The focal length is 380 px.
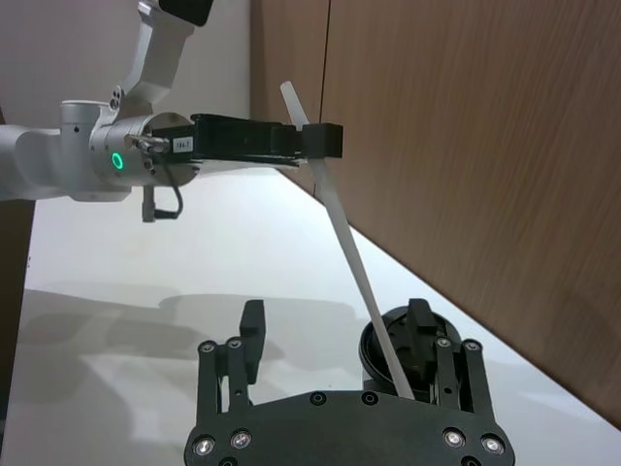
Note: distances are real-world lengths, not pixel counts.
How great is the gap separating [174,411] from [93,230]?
0.384 metres

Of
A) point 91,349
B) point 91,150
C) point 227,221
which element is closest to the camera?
point 91,150

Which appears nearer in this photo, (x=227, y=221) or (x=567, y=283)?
(x=567, y=283)

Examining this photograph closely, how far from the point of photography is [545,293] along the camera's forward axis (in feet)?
1.349

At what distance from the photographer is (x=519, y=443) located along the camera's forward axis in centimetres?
35.2

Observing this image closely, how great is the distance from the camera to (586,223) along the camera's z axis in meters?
0.362

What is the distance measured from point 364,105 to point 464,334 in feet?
1.241

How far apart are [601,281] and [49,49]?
3.272 ft

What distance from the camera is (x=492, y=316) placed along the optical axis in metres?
0.480

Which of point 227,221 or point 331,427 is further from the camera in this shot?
point 227,221

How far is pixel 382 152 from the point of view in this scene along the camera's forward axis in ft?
1.983

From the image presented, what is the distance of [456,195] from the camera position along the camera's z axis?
49.3cm

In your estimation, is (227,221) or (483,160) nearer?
(483,160)

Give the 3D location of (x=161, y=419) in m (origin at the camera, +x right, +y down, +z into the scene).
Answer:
(-0.134, 0.168, 0.340)

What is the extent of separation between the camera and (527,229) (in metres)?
0.415

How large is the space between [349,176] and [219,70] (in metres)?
0.504

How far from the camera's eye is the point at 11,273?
2.763ft

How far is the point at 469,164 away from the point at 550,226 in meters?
0.119

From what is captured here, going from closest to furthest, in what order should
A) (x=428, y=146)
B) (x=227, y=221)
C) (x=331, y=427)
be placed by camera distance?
(x=331, y=427), (x=428, y=146), (x=227, y=221)

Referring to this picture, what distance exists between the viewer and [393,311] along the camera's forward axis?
0.339 meters

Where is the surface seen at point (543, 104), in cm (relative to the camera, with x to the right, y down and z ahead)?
(23.0, -12.6, 37.5)

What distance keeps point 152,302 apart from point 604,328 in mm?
494

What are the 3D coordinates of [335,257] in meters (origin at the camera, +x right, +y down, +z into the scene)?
(0.039, 0.041, 0.617)
